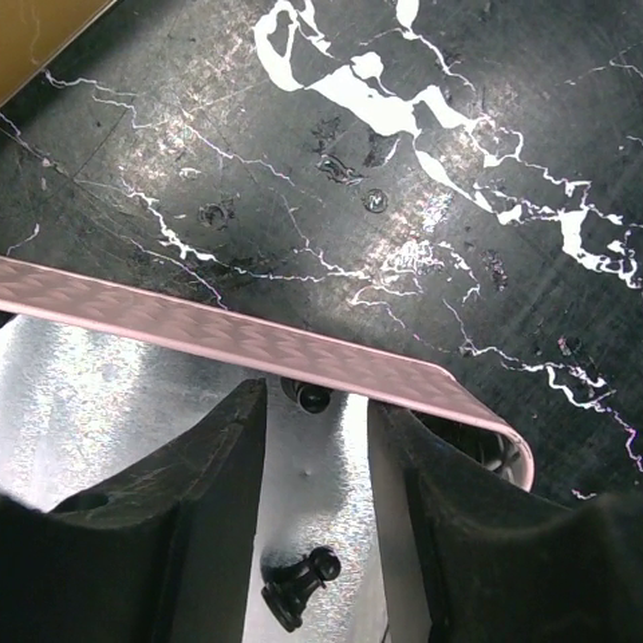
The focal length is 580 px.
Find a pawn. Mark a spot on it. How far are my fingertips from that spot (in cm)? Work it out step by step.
Where the fingertips would meet: pixel (314, 396), depth: about 14.9 cm
Pawn: pixel (296, 582), depth: about 17.6 cm
Ahead = object depth - fingertip depth = 17.6 - 14.9 = 2.7 cm
Right of the fingertips: about -0.6 cm
Down from the fingertips: about 6.0 cm
Straight-line distance = sqrt(ahead^2 + right^2 + down^2) = sqrt(2.7^2 + (-0.6)^2 + 6.0^2) = 6.6 cm
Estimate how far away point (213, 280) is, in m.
0.163
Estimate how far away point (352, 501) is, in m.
0.179
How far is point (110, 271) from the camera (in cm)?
15.8
